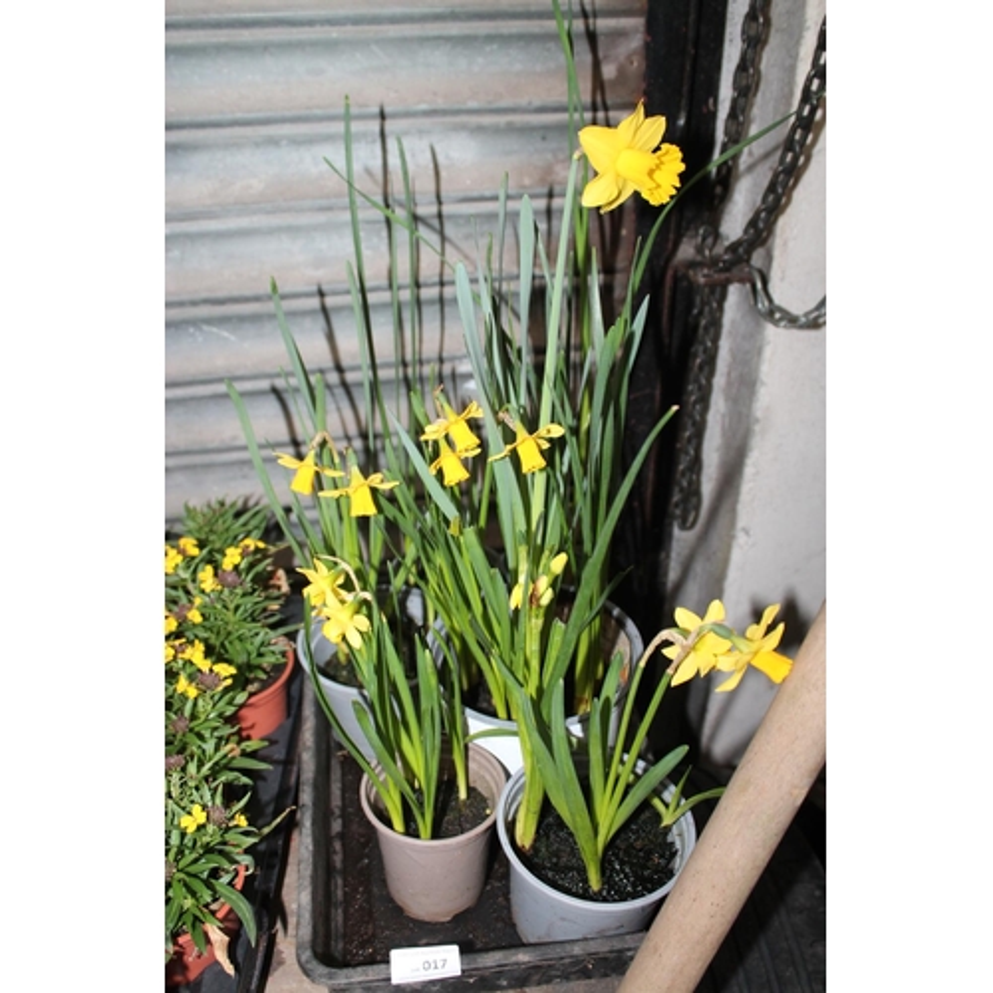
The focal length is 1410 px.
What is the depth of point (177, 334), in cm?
114.5
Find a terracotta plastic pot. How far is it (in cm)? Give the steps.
Location: (439, 858)
Endpoints: (404, 912), (493, 755)
Size in the image = √((493 − 404)² + (912 − 755)²) = 180 px
Real size ≈ 12.3 cm
Depth = focal length × real size ÷ size in the image = 1410 × 12.3 ÷ 180 = 96.3 cm
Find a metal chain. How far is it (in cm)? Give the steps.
Location: (737, 259)
Endpoints: (678, 525), (765, 0)
Size in the image = √((765 − 678)² + (525 − 0)²) = 532 px
Real size ≈ 43.2 cm
Depth = focal length × real size ÷ size in the image = 1410 × 43.2 ÷ 532 = 114.5 cm
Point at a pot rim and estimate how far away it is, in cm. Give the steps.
Location: (618, 906)
Endpoints: (497, 835), (684, 862)
Size in the image = √((684 − 497)² + (862 − 835)²) = 189 px
Real size ≈ 12.5 cm
Depth = focal length × real size ÷ size in the image = 1410 × 12.5 ÷ 189 = 93.3 cm
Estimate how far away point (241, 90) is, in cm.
104.9
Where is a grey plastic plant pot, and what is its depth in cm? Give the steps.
Location: (570, 910)
Endpoints: (511, 882), (666, 892)
Size in the image = √((666 − 511)² + (892 − 882)²) = 155 px
Real size ≈ 10.0 cm
Depth = focal length × real size ÷ size in the image = 1410 × 10.0 ÷ 155 = 91.0 cm
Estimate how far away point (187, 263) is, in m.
1.11
